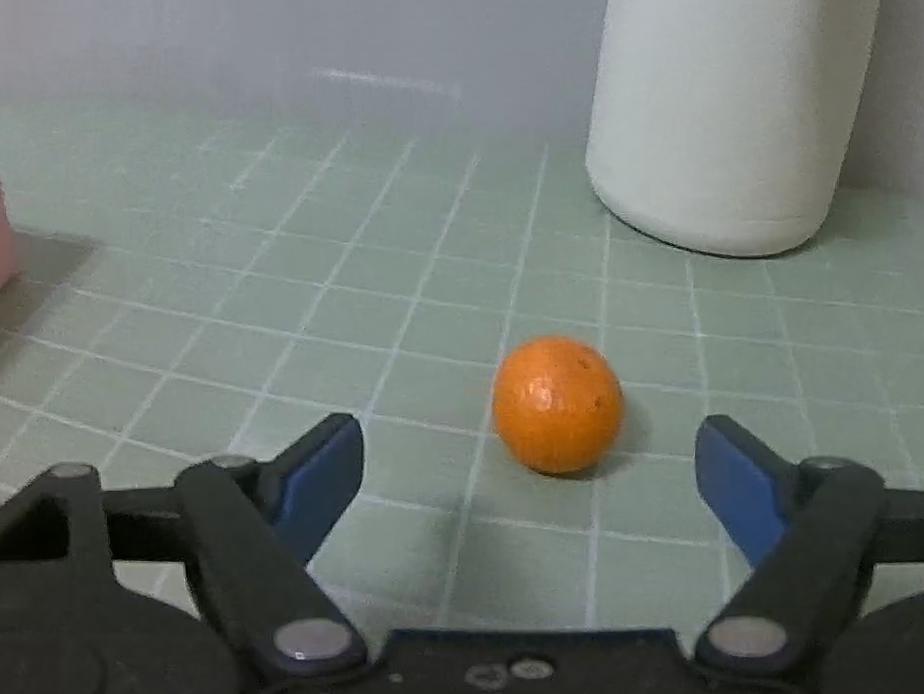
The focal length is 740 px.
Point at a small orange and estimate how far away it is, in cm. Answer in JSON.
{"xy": [557, 404], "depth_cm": 19.3}
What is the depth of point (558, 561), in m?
0.182
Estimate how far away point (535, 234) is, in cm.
33.2
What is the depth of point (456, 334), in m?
0.263
